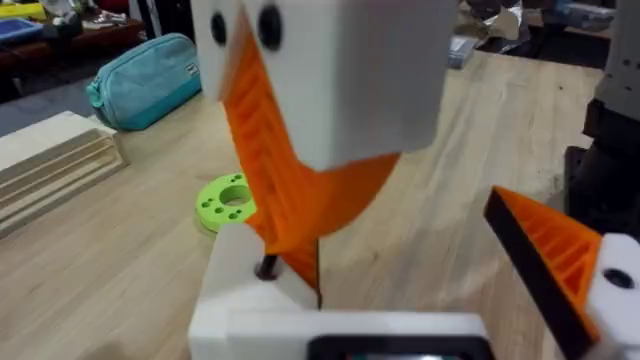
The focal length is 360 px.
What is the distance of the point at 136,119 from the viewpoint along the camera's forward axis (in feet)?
1.840

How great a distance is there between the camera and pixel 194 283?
345 mm

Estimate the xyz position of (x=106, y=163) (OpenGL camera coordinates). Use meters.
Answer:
(-0.276, 0.026, -0.476)

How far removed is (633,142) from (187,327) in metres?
0.437

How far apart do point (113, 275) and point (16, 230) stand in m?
0.146

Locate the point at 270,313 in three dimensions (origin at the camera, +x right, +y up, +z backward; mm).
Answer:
(-13, -35, -99)

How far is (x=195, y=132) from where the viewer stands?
1.859ft

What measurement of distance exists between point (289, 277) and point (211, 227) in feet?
0.837

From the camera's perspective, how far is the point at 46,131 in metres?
0.466

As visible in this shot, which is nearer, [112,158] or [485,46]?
[112,158]

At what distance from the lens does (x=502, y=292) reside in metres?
0.340

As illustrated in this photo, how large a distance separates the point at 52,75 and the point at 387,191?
56.22 inches

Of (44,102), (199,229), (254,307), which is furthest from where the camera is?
(44,102)

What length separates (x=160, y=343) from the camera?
0.299m

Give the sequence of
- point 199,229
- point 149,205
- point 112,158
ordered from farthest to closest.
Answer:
1. point 112,158
2. point 149,205
3. point 199,229

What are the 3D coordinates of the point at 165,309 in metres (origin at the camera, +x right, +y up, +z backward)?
(-0.135, -0.112, -0.323)

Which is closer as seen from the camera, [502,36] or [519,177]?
[519,177]

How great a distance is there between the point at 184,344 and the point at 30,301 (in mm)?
156

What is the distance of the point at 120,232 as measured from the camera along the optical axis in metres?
0.397

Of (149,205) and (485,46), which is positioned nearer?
(149,205)

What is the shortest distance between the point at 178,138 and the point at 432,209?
0.381 metres

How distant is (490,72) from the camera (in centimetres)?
76.4

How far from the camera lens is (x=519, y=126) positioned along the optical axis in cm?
58.6
